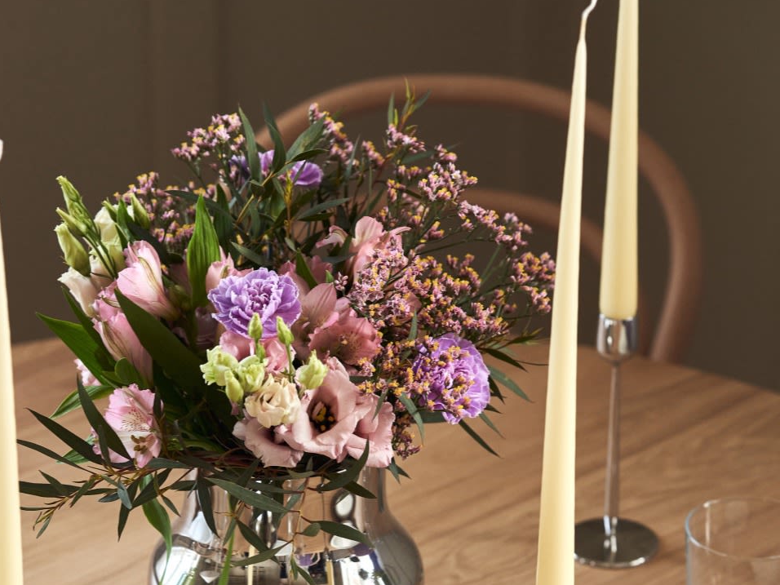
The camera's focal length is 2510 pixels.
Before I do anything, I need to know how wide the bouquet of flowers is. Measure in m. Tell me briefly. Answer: For the bouquet of flowers, the width is 0.30 m.
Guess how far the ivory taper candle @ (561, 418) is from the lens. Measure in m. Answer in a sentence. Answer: By my estimate, the ivory taper candle @ (561, 418) is 1.32 m from the camera.
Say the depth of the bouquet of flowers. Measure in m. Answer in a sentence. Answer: By my estimate, the bouquet of flowers is 1.39 m from the camera.
